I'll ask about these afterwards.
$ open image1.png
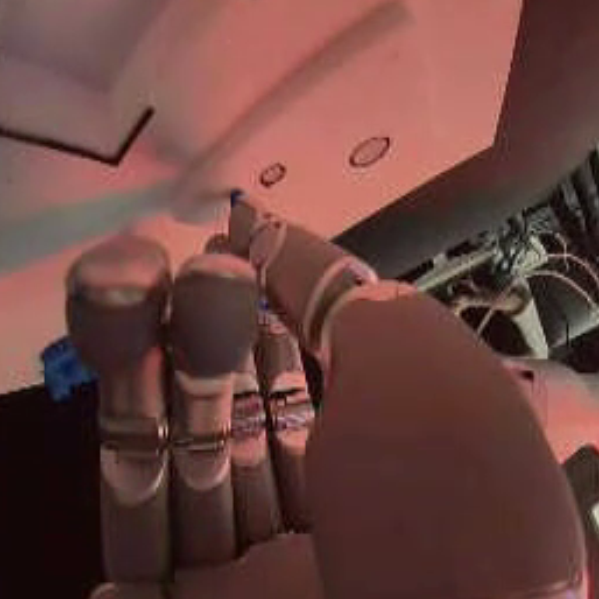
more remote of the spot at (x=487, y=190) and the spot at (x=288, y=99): the spot at (x=487, y=190)
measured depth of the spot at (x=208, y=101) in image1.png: 92 millimeters
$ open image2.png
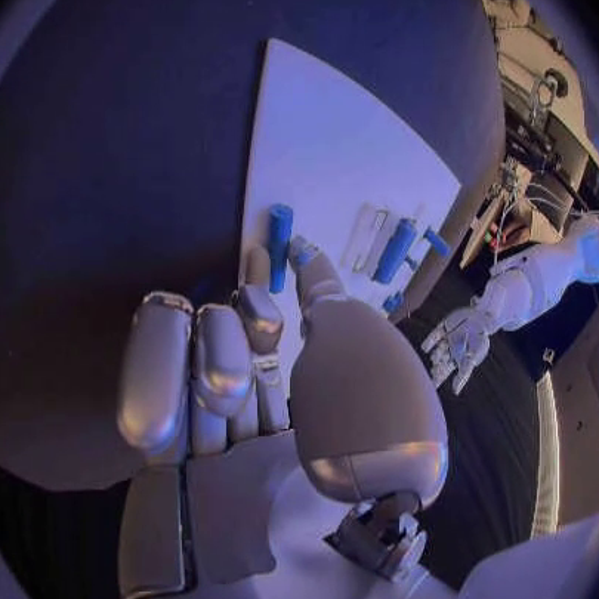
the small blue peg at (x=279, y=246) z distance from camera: 118 millimeters
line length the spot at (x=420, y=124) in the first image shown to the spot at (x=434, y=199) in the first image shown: 138 millimeters
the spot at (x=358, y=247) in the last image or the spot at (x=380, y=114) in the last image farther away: the spot at (x=358, y=247) in the last image
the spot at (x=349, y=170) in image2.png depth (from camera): 136 millimeters
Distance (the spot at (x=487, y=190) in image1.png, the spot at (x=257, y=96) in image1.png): 316 millimeters
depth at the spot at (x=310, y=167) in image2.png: 117 millimeters
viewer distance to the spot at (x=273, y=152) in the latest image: 98 millimeters
